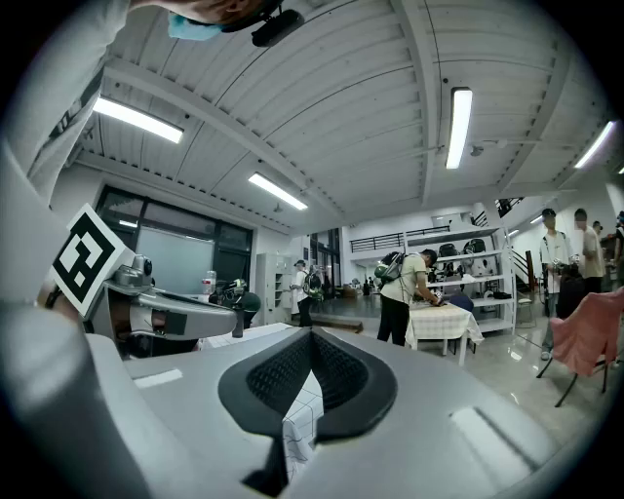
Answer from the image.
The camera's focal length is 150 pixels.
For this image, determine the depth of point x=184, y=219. Close to 8.4 ft.
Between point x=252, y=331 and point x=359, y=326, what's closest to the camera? Point x=252, y=331 is in front.
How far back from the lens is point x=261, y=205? Close to 10.8 ft.
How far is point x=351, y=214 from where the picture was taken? Around 12.3 ft.
